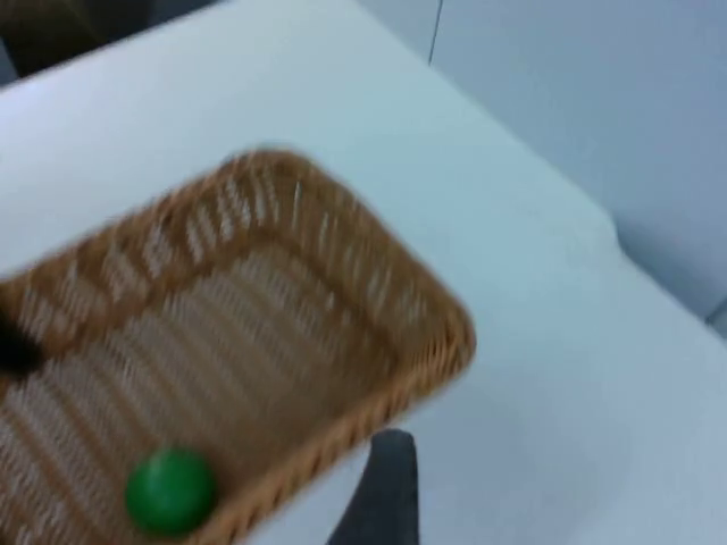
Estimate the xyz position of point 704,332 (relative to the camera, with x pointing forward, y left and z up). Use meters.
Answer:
(0.618, -0.303, -0.035)

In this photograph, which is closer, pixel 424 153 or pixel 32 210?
pixel 32 210

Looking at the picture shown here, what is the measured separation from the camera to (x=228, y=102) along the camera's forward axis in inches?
28.55

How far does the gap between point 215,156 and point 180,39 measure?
179 mm

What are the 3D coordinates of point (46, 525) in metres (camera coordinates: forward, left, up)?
(0.475, 0.215, -0.159)

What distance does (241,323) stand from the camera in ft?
1.876

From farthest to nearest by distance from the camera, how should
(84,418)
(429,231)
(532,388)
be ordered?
(429,231), (532,388), (84,418)

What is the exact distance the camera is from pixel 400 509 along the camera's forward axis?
0.089m

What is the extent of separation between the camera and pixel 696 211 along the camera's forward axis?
2.025 feet

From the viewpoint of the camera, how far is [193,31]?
781 mm

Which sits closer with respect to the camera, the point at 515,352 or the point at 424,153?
the point at 515,352

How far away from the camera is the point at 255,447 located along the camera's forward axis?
516 millimetres

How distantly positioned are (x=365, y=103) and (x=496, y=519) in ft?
1.458

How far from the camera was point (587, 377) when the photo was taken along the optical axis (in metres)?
0.584

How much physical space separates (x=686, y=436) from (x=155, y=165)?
53.1 centimetres

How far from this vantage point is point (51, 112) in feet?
2.290

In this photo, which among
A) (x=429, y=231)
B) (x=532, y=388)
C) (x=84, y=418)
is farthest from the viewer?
(x=429, y=231)

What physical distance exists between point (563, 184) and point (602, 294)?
0.432ft

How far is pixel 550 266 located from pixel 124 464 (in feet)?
1.320

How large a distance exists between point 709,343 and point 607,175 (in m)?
0.184

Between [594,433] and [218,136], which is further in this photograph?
[218,136]

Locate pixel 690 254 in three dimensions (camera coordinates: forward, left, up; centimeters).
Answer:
(64.9, -30.5, 3.5)

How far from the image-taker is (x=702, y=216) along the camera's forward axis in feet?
2.020
